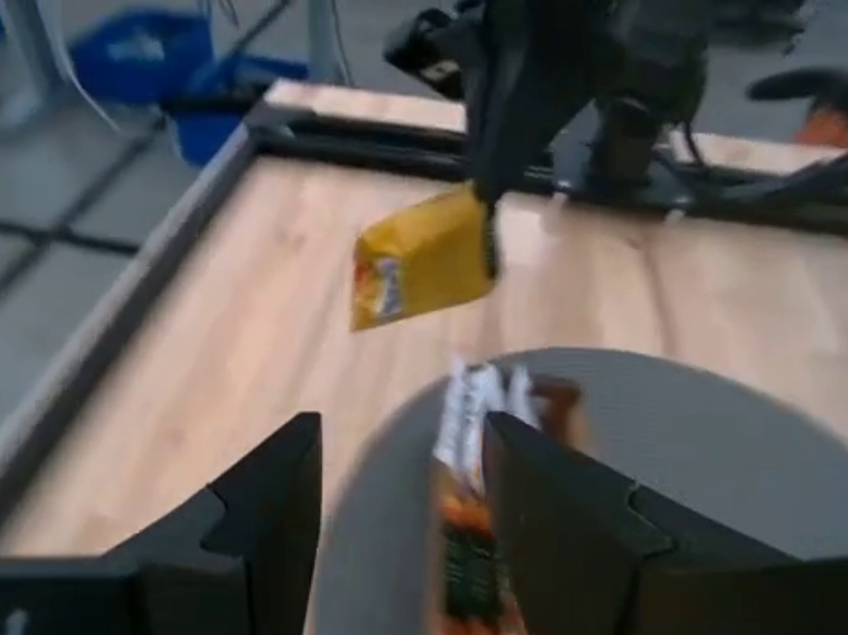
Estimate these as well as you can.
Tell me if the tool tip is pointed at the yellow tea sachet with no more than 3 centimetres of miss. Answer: Yes
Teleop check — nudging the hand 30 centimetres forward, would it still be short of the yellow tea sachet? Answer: No
